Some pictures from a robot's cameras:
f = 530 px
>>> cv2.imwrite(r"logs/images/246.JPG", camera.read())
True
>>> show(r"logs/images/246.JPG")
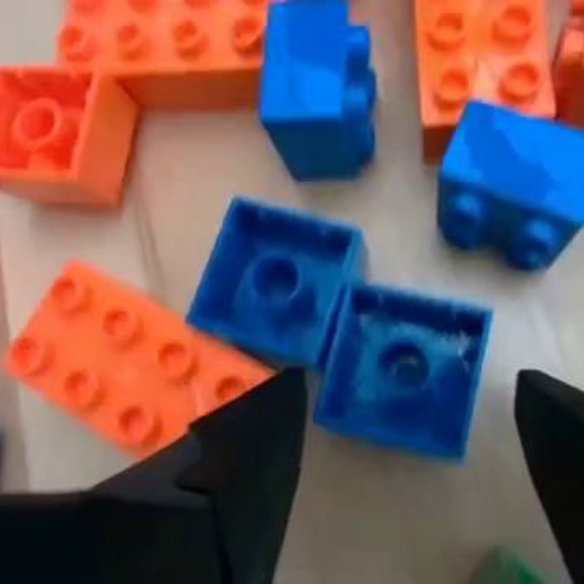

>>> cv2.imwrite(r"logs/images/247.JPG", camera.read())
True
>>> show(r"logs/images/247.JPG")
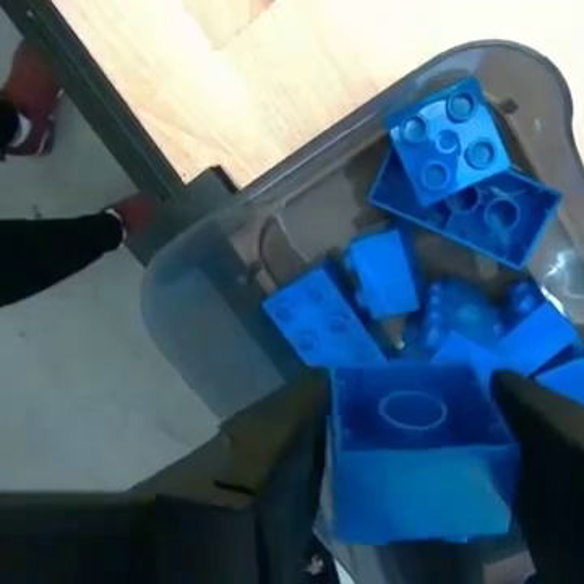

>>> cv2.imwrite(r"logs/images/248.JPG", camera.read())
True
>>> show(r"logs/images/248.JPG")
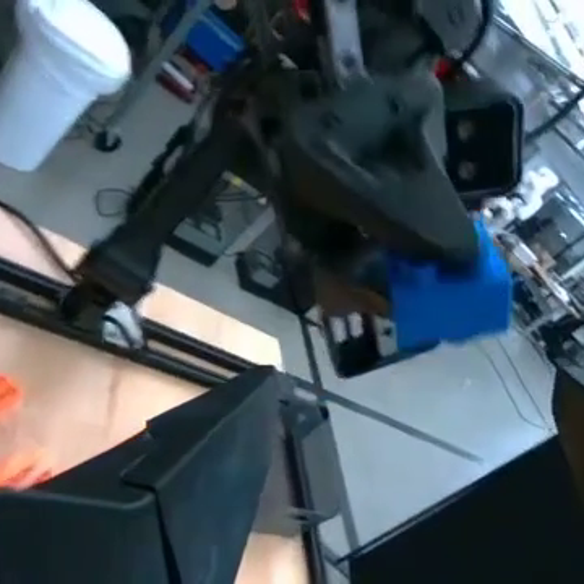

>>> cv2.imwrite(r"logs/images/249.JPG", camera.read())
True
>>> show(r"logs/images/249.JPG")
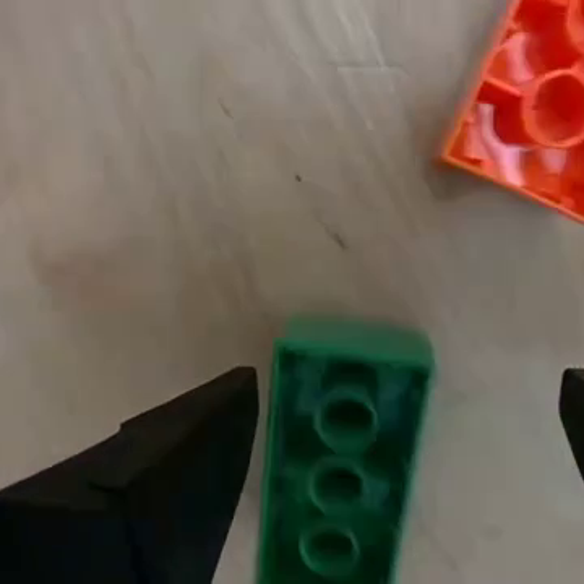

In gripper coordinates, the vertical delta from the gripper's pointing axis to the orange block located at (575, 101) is 5.5 cm up.
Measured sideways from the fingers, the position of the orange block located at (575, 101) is 2.4 cm right.
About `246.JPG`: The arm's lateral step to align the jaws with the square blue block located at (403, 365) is 0.2 cm left.
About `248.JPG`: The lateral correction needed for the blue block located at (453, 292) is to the right.
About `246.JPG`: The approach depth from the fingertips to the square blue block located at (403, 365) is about 0.8 cm.
